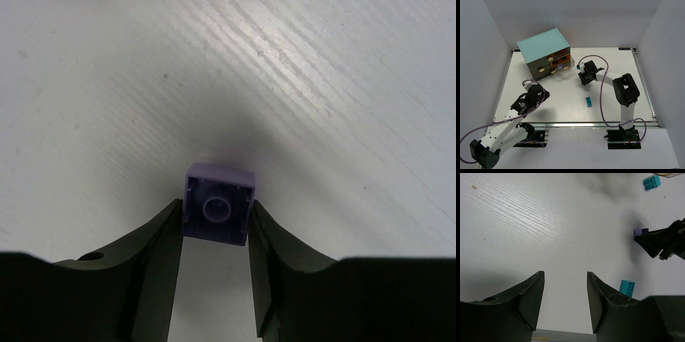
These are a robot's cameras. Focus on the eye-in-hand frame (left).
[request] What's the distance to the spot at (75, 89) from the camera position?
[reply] About 0.138 m
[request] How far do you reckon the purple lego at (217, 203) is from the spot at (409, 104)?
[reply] About 0.105 m
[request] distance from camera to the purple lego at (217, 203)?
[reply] About 0.136 m
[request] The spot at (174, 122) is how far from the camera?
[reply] About 0.141 m
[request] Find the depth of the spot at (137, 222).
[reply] About 0.158 m
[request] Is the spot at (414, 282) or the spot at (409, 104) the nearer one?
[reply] The spot at (414, 282)
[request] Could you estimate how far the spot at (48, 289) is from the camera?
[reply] About 0.040 m
